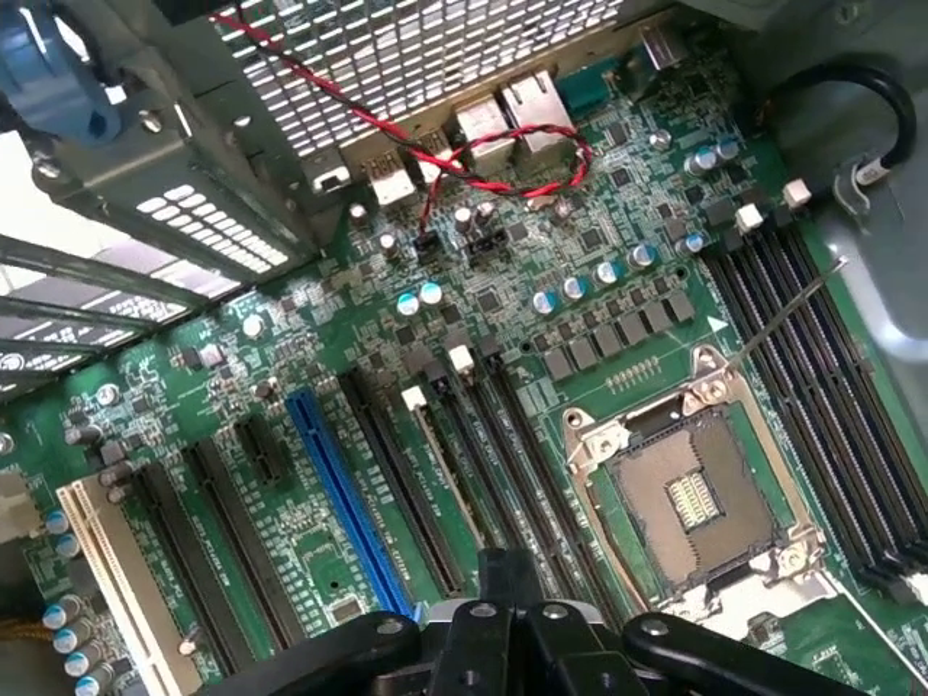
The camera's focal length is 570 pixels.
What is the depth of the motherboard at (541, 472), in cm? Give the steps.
Real size ≈ 31.0 cm
Opposite edges: (122, 666), (862, 324)
Size in the image = √((862 − 122)² + (666 − 324)²) = 815 px
Depth = focal length × real size ÷ size in the image = 570 × 31.0 ÷ 815 = 21.7 cm
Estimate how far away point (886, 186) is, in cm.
19.2
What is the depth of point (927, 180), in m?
0.178
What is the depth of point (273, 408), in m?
0.213
